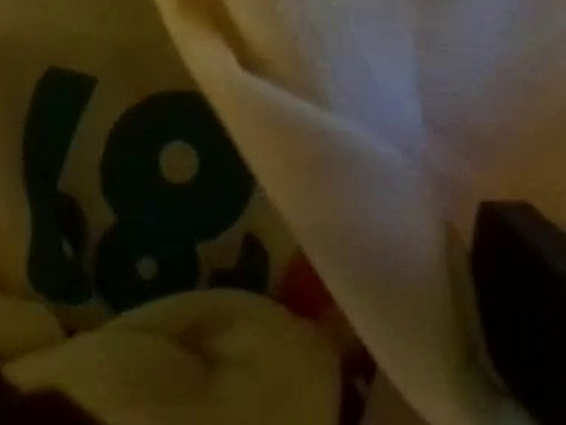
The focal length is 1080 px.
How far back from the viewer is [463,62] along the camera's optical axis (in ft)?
0.691

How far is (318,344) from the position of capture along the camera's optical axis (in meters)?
0.224

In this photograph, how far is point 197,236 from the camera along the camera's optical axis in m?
0.237

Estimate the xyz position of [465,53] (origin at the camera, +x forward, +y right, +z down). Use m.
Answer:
(0.210, 0.033, -0.030)

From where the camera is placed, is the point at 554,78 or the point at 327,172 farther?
the point at 554,78

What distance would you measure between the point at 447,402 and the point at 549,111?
67 millimetres

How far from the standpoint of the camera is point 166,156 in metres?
0.230

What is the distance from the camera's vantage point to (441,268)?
6.95 inches

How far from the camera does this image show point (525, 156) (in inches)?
8.54

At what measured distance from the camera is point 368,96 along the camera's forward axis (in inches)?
6.94

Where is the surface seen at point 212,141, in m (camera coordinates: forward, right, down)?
(0.231, -0.015, -0.015)

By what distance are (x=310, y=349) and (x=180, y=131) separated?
0.051 metres

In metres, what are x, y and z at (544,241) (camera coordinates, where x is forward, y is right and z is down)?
(0.158, 0.034, 0.003)

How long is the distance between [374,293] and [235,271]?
7.0cm

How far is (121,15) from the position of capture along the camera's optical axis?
22.0 cm

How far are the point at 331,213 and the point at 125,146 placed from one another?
0.235 ft

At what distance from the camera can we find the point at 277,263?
9.50 inches

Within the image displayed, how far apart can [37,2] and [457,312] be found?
4.01 inches
